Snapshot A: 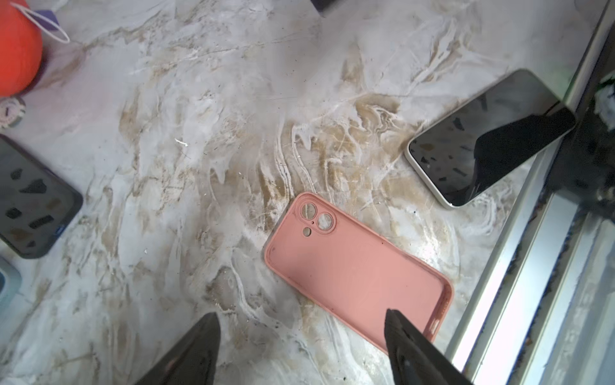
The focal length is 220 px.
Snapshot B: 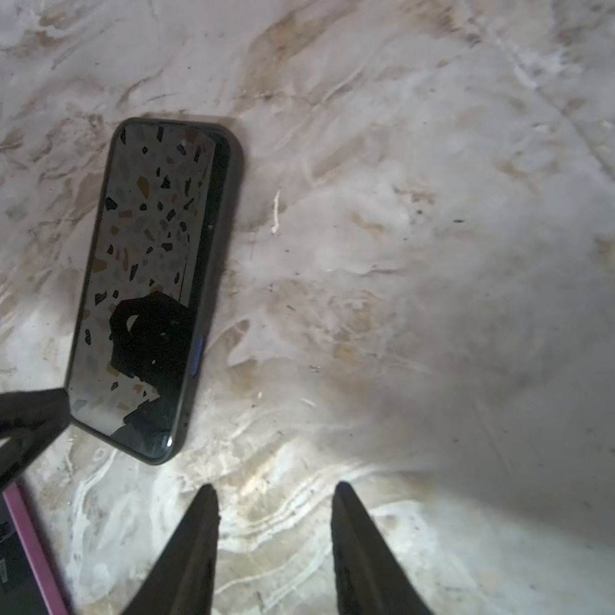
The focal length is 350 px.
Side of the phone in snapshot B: left.
